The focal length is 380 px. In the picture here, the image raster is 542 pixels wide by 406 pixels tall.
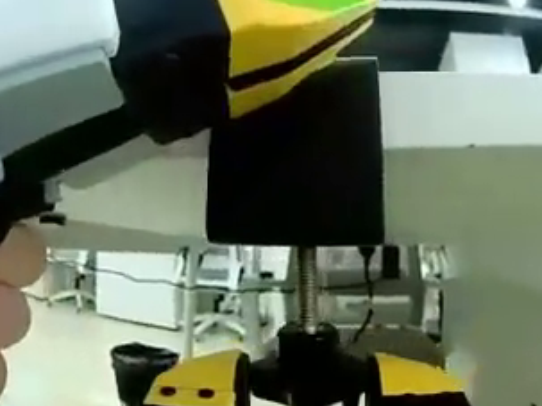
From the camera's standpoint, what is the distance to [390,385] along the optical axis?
83mm

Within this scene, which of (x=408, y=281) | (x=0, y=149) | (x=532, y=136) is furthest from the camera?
(x=408, y=281)

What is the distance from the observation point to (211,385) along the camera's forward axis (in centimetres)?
8.8

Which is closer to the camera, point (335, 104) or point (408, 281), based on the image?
point (335, 104)

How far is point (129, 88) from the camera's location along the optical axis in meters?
0.063

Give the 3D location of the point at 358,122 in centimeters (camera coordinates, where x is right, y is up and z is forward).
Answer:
(2.4, 2.2, 9.9)

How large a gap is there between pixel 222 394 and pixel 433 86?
101 mm

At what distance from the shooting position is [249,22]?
0.060m

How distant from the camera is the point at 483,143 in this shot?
0.307 feet

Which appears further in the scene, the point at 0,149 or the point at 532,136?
the point at 532,136

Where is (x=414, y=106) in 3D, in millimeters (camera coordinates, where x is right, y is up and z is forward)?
(40, 27, 99)

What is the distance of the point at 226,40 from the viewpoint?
0.061 m

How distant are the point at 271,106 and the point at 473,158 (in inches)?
2.49

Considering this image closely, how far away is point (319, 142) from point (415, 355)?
97.1cm

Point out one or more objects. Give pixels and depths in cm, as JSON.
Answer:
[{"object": "black clamp", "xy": [294, 176], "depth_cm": 10.1}]

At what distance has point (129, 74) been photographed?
5.9cm

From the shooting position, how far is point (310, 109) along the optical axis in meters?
0.102

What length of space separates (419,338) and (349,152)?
1.052m
